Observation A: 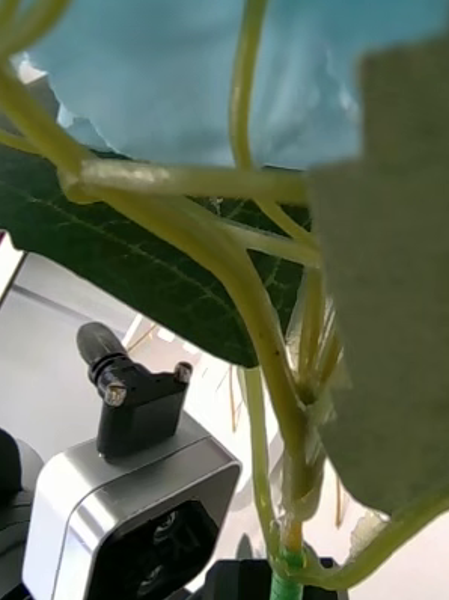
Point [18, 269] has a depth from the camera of 2.12 m.
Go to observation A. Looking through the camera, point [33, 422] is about 2.49 m away.
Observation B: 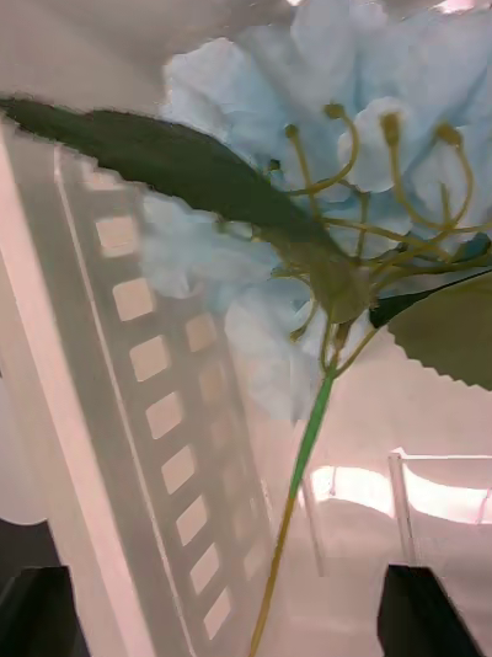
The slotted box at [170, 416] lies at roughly 0.22 m from the camera.
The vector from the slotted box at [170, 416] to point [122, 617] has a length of 0.09 m.
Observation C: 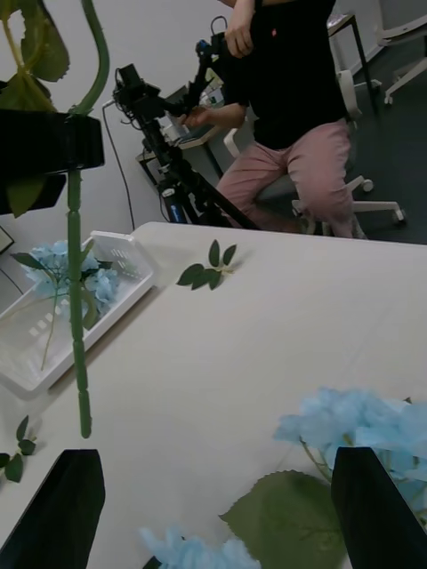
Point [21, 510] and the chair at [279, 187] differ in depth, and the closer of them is point [21, 510].
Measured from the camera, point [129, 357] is 0.62 m away.
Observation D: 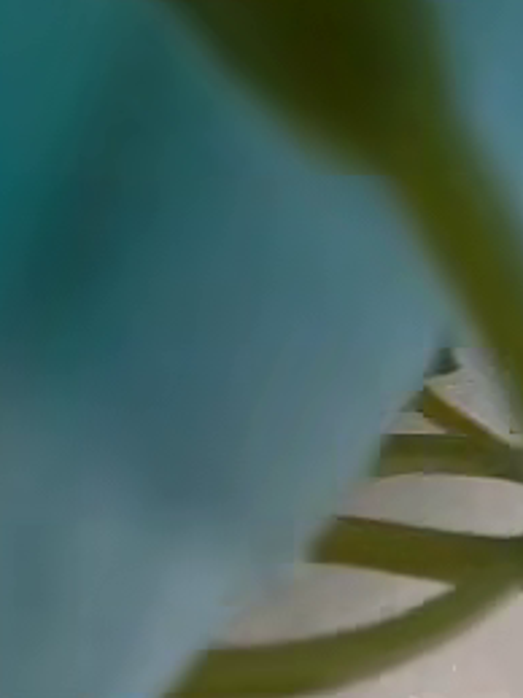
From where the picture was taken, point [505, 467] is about 0.10 m away.
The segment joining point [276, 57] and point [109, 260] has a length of 0.02 m.
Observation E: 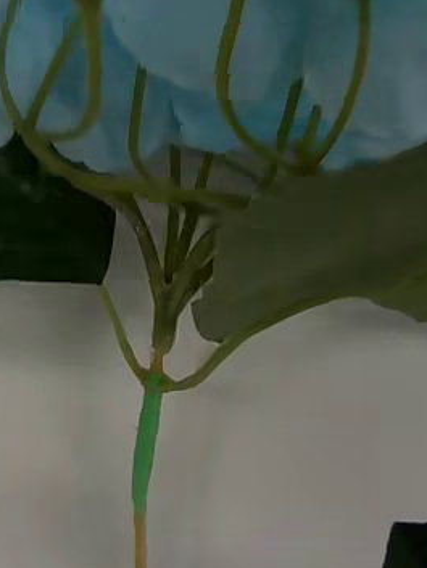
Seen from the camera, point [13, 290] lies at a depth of 0.15 m.
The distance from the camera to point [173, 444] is 0.16 m.
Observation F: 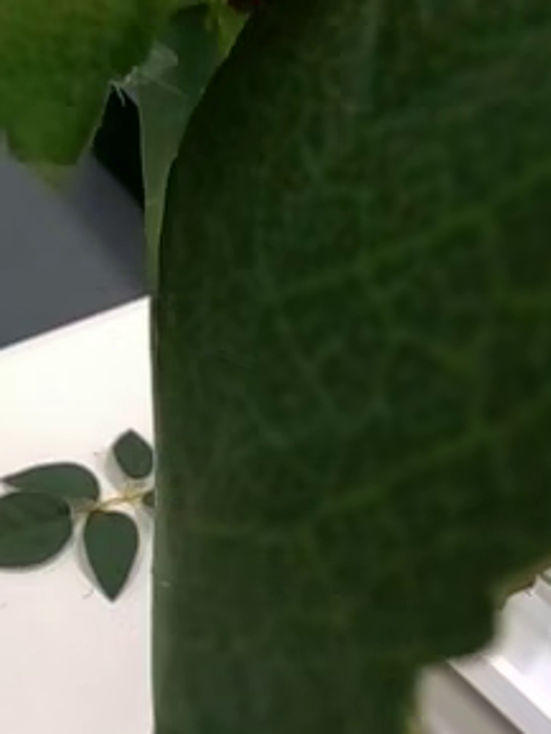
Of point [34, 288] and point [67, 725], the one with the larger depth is point [34, 288].
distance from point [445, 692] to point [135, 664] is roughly 0.20 m
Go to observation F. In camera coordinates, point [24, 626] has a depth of 0.50 m.
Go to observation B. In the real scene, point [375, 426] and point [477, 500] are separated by 0.06 m, point to point.
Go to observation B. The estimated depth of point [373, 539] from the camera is 0.26 m.
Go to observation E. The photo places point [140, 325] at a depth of 0.15 m.
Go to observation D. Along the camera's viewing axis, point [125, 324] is 0.08 m out.
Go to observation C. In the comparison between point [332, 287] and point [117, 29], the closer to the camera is point [332, 287].
